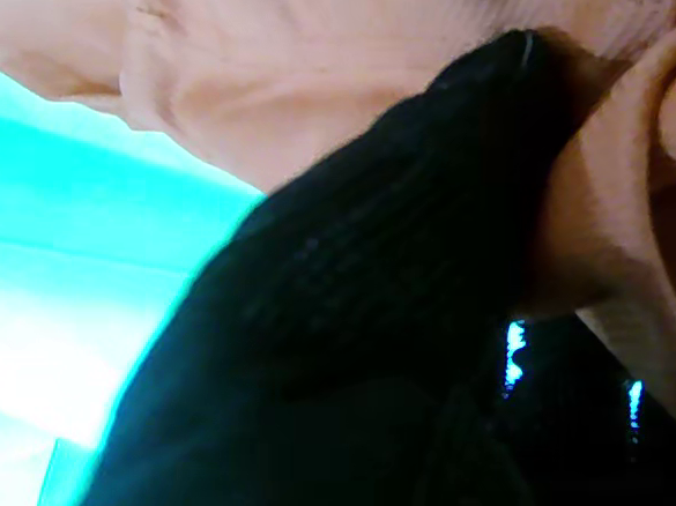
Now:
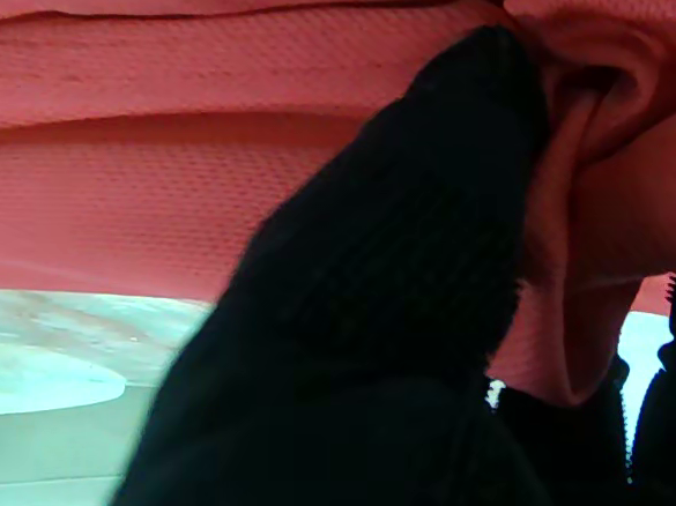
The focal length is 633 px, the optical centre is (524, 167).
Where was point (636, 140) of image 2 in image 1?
moved
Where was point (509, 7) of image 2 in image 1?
moved
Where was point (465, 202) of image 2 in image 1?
on the gripper
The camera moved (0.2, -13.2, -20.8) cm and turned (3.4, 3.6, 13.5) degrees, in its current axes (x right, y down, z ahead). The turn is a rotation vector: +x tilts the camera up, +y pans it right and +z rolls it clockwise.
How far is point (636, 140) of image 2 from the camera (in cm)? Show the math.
In image 1: it moved, so can't triangulate
Depth by eye ≈ 10.6 cm
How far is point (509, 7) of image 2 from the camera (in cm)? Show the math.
In image 1: it moved, so can't triangulate
Depth by eye ≈ 10.7 cm
